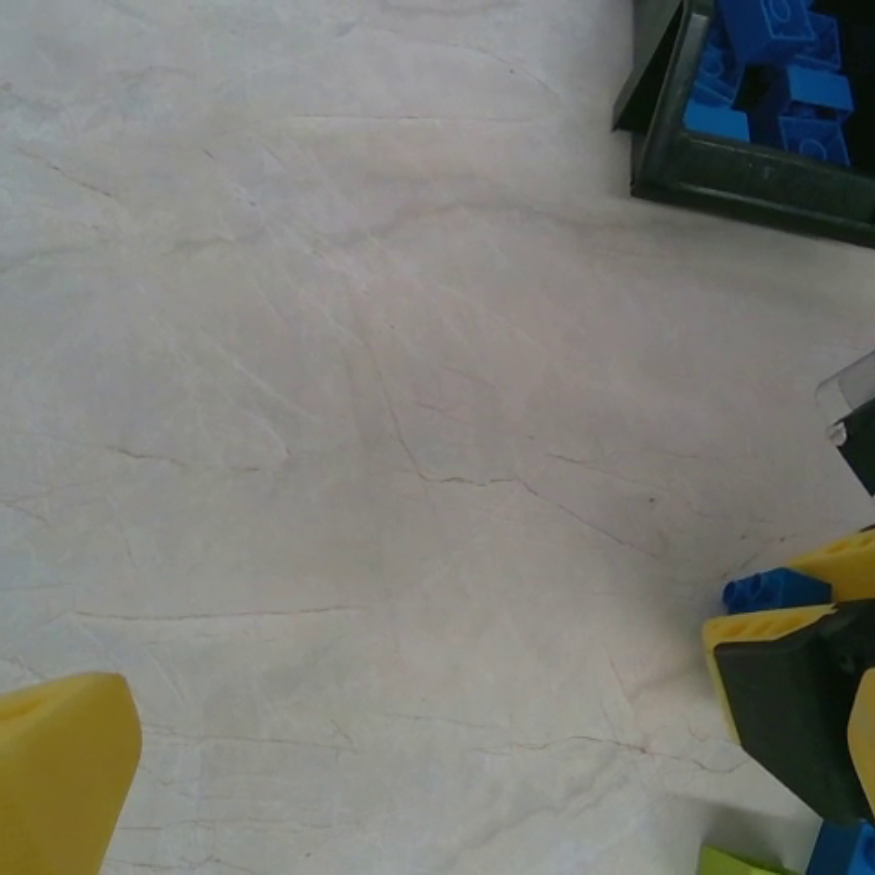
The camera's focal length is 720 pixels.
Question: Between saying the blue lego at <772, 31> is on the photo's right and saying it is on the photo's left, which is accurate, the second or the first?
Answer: the first

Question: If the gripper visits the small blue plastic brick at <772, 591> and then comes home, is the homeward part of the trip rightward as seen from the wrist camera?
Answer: no

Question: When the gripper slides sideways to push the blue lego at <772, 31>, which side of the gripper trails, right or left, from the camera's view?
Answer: left

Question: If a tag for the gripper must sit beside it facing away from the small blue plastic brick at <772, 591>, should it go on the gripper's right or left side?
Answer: left

